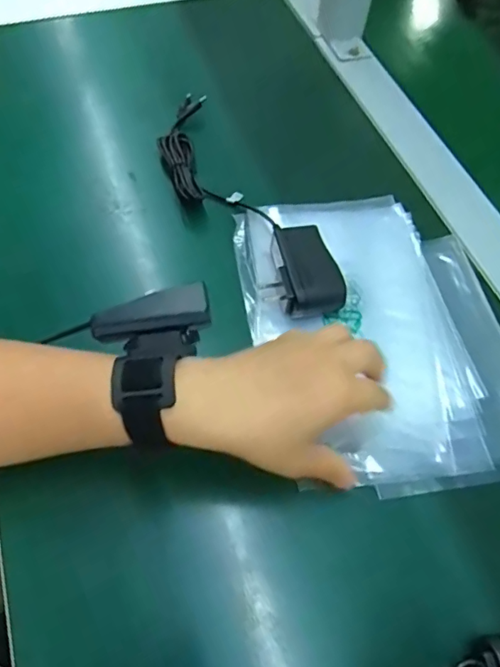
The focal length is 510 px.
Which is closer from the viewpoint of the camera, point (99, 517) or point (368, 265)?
point (99, 517)

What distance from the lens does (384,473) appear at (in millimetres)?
341

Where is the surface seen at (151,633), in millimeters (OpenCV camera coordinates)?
(-69, 210, 345)

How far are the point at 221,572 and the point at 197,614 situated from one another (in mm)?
32

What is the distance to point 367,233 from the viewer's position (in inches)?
17.21

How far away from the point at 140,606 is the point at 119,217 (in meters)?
0.31

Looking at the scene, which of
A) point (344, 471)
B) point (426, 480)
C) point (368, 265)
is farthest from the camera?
point (368, 265)

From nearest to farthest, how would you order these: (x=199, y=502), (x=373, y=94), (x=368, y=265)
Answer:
(x=199, y=502) < (x=368, y=265) < (x=373, y=94)

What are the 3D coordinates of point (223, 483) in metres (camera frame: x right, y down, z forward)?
(-0.021, 0.115, 0.384)

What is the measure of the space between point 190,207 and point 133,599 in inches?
12.21

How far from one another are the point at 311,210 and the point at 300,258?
0.260ft

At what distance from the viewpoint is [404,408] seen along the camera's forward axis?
362 mm

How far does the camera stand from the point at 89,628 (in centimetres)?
34.0

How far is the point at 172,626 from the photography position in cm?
34.9

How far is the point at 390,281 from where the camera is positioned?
0.41 m

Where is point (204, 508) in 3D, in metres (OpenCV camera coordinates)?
(-0.035, 0.133, 0.379)

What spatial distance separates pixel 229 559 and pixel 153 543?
5.8 cm

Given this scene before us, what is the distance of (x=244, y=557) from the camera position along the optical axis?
0.37m

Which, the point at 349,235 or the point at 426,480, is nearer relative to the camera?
the point at 426,480

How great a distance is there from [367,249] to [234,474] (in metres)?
0.21

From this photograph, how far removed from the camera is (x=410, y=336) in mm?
394

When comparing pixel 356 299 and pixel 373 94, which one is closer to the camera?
pixel 356 299

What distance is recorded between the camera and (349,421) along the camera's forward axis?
352mm
